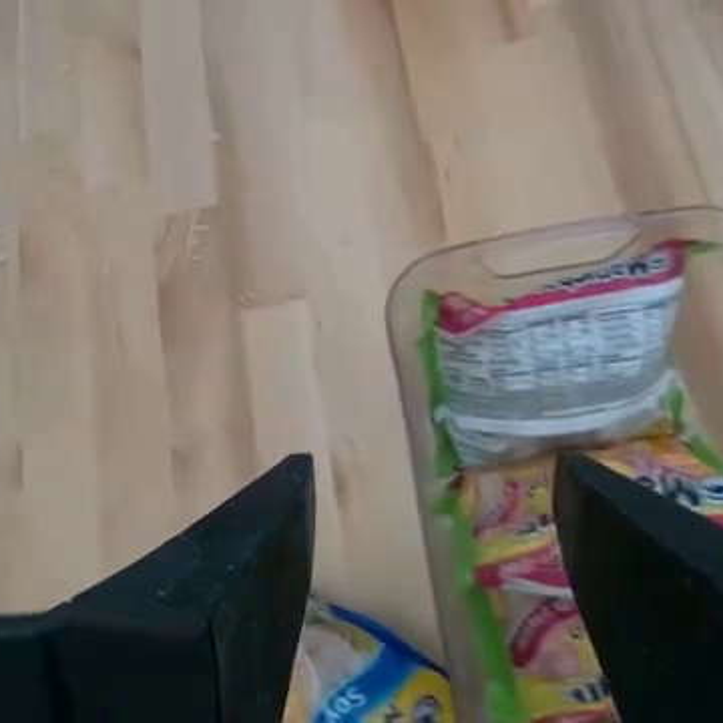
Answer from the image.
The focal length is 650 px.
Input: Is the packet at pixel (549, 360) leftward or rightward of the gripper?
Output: Right.
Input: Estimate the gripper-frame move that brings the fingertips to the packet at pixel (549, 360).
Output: Right 67 millimeters; down 49 millimeters; forward 191 millimeters.
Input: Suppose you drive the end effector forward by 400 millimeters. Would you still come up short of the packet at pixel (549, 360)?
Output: No.
